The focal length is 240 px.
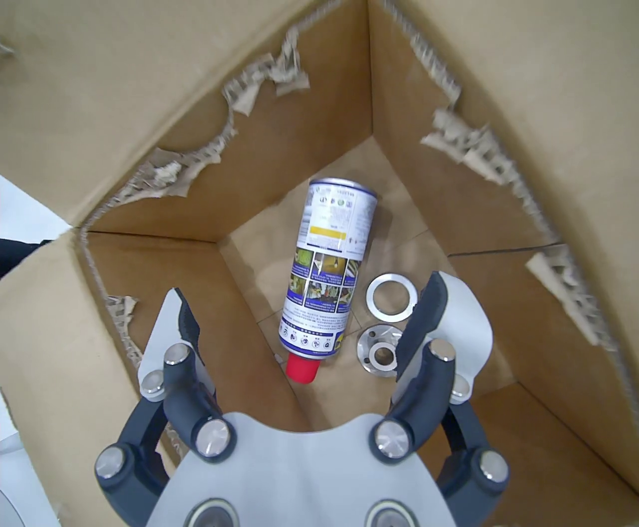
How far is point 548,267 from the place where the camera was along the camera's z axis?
9.9 centimetres

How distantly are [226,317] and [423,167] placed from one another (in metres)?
0.236

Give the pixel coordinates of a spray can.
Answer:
[326, 270]

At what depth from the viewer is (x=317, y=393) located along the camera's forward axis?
0.929ft

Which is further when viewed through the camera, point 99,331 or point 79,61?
point 99,331

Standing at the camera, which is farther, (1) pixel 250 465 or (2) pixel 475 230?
(2) pixel 475 230

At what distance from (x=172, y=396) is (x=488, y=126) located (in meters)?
0.150

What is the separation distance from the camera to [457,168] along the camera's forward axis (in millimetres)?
132

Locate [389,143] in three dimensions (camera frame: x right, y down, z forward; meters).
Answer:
(0.064, -0.104, 0.220)

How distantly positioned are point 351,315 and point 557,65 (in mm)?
240

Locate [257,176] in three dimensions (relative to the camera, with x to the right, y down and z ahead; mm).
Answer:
(-55, -72, 216)

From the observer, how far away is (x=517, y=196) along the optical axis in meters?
0.099

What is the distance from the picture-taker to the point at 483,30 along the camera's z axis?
84 mm

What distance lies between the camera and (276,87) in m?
0.140

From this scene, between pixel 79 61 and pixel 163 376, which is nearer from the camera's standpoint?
pixel 163 376

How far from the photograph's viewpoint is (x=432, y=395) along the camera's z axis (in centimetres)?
6.9

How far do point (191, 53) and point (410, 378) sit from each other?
0.173 metres

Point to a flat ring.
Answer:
[371, 299]

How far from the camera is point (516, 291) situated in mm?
144

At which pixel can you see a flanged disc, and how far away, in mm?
[368, 349], 259 mm
